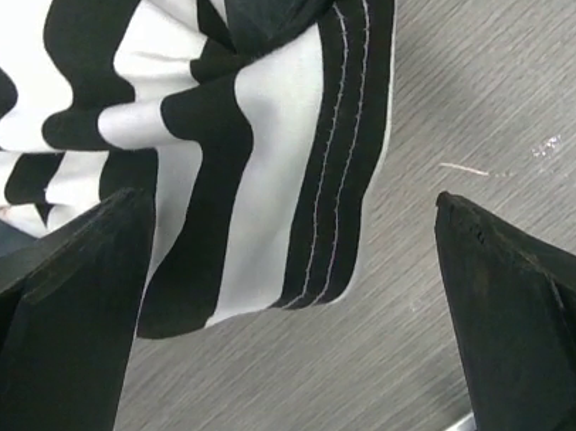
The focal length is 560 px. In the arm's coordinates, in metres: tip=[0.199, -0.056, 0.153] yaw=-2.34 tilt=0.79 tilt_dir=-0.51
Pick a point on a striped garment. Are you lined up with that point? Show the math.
Striped garment: pixel (44, 60)
Going straight down, the gripper lands at: (365, 135)
Gap right in the picture ~ -0.100 m
Gap up in the picture ~ 0.038 m
Picture right, in the arm's axes = (cos(yaw), sin(yaw)) = (cos(-2.34), sin(-2.34)) = (-0.696, -0.718)
Picture up, in the arm's axes = (-sin(yaw), cos(yaw)) = (0.718, -0.696)
Move = gap right * picture right + gap up * picture up = -0.100 * (-0.696, -0.718) + 0.038 * (0.718, -0.696) = (0.097, 0.045) m
Goal = tip + move = (0.199, -0.056) + (0.097, 0.045) = (0.296, -0.011) m
Length of the move = sqrt(0.097**2 + 0.045**2) = 0.107 m
Lined up (within 0.02 m)? 0.107 >= 0.02, so no
